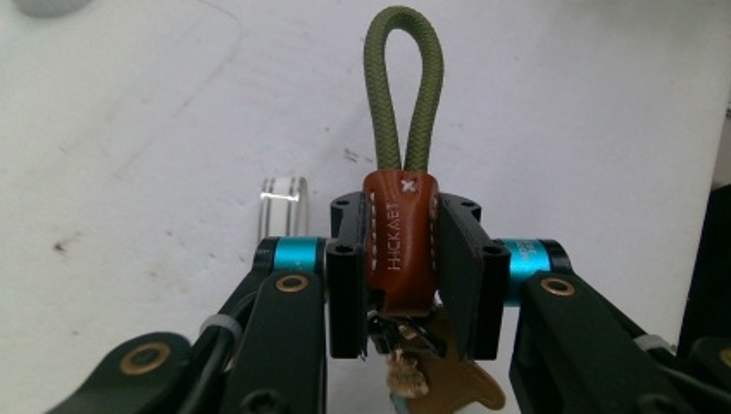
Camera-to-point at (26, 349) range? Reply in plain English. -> The camera is separated from the point at (26, 349) by 6 inches.
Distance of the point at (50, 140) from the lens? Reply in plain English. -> The point at (50, 140) sits 8 inches from the camera.
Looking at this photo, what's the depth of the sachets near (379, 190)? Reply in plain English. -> I can't find the sachets in this picture.
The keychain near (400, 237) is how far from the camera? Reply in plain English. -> In camera coordinates, the keychain near (400, 237) has a depth of 4 inches.
